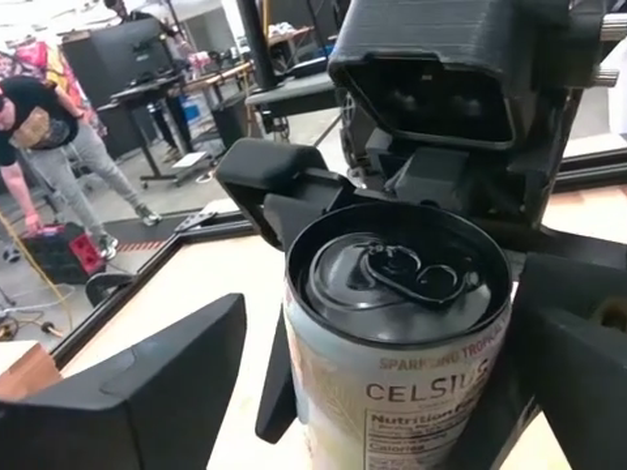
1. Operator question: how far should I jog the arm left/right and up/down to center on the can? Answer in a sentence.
The in-plane displacement between the gripper axis and the can amounts to 0.3 cm right and 1.5 cm up.
